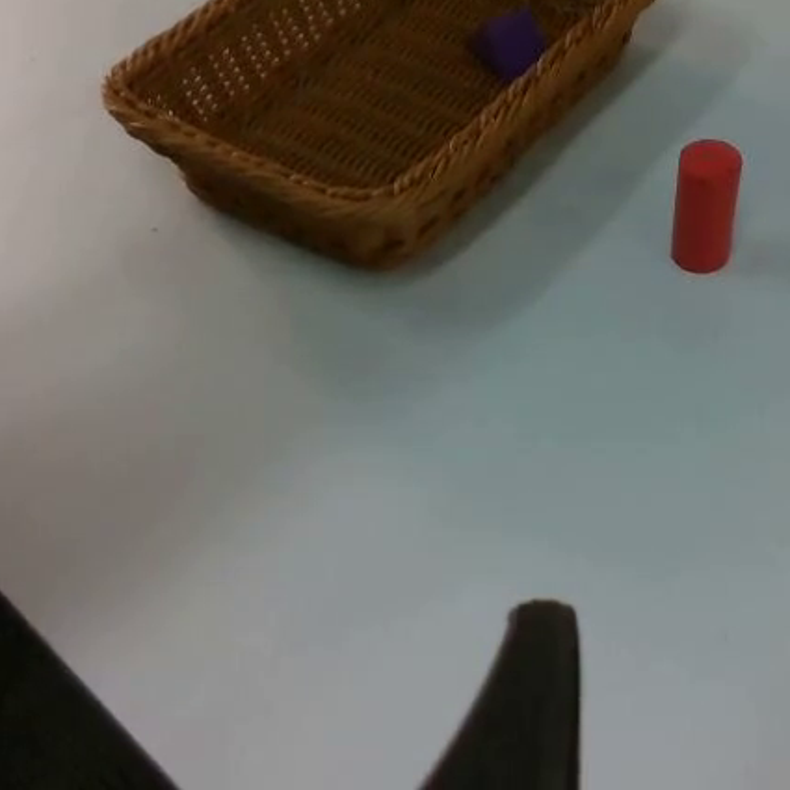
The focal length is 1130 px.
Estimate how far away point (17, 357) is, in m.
0.537
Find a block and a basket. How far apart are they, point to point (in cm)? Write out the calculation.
Block: pixel (510, 39), depth ≈ 64.4 cm
Basket: pixel (272, 184), depth ≈ 51.4 cm
Difference in the image plane ≈ 14.8 cm
Depth difference = 64.4 − 51.4 = 13.0 cm
Total distance = √(difference in the image plane² + depth difference²) = √(14.8² + 13.0²) = 19.7 cm
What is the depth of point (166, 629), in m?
0.441
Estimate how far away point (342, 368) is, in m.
0.527
